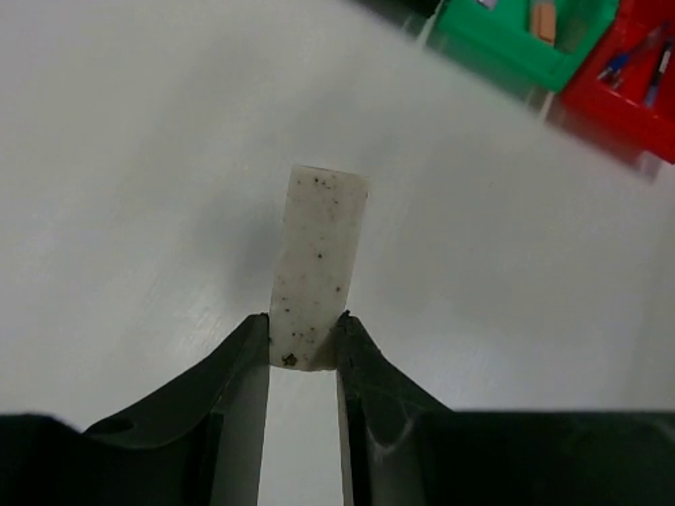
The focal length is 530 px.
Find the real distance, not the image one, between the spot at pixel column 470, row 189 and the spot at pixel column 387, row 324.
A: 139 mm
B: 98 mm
A
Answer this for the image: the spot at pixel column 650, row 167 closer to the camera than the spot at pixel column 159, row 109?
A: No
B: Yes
A
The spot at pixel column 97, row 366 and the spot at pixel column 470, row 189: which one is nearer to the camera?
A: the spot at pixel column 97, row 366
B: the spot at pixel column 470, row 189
A
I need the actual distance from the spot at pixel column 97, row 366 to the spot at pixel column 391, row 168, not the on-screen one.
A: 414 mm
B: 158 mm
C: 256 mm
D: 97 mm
C
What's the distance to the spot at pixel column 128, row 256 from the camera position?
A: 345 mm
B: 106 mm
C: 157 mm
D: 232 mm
A
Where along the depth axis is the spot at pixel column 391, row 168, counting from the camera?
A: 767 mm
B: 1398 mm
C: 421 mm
C
